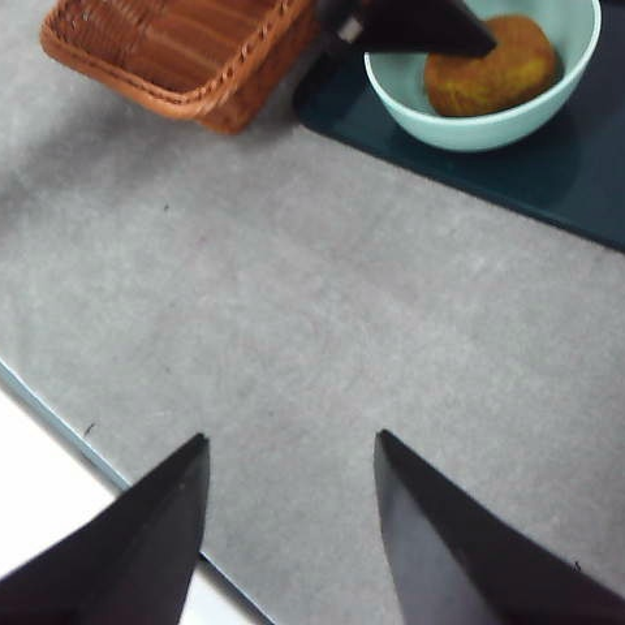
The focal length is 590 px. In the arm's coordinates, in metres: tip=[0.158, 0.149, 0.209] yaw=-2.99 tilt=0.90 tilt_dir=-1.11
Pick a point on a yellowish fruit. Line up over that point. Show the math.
Yellowish fruit: pixel (494, 68)
Going straight down, the gripper lands at: (426, 542)
Gap right in the picture ≈ 0.066 m
Gap up in the picture ≈ 0.232 m
Picture right, in the arm's axes = (cos(yaw), sin(yaw)) = (cos(-2.99), sin(-2.99)) = (-0.989, -0.151)
Picture up, in the arm's axes = (-sin(yaw), cos(yaw)) = (0.151, -0.989)
Move = gap right · picture right + gap up · picture up = 0.066 · (-0.989, -0.151) + 0.232 · (0.151, -0.989) = (-0.030, -0.239) m
New position = tip + move = (0.158, 0.149) + (-0.030, -0.239) = (0.128, -0.090) m
Distance to move = √((-0.030)² + (-0.239)²) = 0.241 m
Lined up before the move (within 0.02 m)? 0.241 ≥ 0.02, so no
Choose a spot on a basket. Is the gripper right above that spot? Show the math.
Basket: pixel (181, 54)
Going straight down, the gripper lands at: (426, 542)
Gap right in the picture ≈ -0.148 m
Gap up in the picture ≈ 0.353 m
Picture right, in the arm's axes = (cos(yaw), sin(yaw)) = (cos(-2.99), sin(-2.99)) = (-0.989, -0.151)
Picture up, in the arm's axes = (-sin(yaw), cos(yaw)) = (0.151, -0.989)
Move = gap right · picture right + gap up · picture up = -0.148 · (-0.989, -0.151) + 0.353 · (0.151, -0.989) = (0.200, -0.327) m
New position = tip + move = (0.158, 0.149) + (0.200, -0.327) = (0.358, -0.178) m
Distance to move = √(0.200² + (-0.327)²) = 0.383 m
Lined up (within 0.02 m)? 0.383 ≥ 0.02, so no
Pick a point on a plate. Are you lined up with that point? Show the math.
Plate: pixel (604, 171)
Going straight down, the gripper lands at: (426, 542)
Gap right in the picture ≈ 0.114 m
Gap up in the picture ≈ 0.186 m
Picture right, in the arm's axes = (cos(yaw), sin(yaw)) = (cos(-2.99), sin(-2.99)) = (-0.989, -0.151)
Picture up, in the arm's axes = (-sin(yaw), cos(yaw)) = (0.151, -0.989)
Move = gap right · picture right + gap up · picture up = 0.114 · (-0.989, -0.151) + 0.186 · (0.151, -0.989) = (-0.085, -0.201) m
New position = tip + move = (0.158, 0.149) + (-0.085, -0.201) = (0.073, -0.052) m
Distance to move = √((-0.085)² + (-0.201)²) = 0.218 m
Lined up (within 0.02 m)? 0.218 ≥ 0.02, so no
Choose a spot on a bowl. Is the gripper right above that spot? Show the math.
Bowl: pixel (487, 128)
Going straight down, the gripper lands at: (426, 542)
Gap right in the picture ≈ 0.057 m
Gap up in the picture ≈ 0.191 m
Picture right, in the arm's axes = (cos(yaw), sin(yaw)) = (cos(-2.99), sin(-2.99)) = (-0.989, -0.151)
Picture up, in the arm's axes = (-sin(yaw), cos(yaw)) = (0.151, -0.989)
Move = gap right · picture right + gap up · picture up = 0.057 · (-0.989, -0.151) + 0.191 · (0.151, -0.989) = (-0.028, -0.198) m
New position = tip + move = (0.158, 0.149) + (-0.028, -0.198) = (0.130, -0.049) m
Distance to move = √((-0.028)² + (-0.198)²) = 0.200 m
Lined up (within 0.02 m)? 0.200 ≥ 0.02, so no
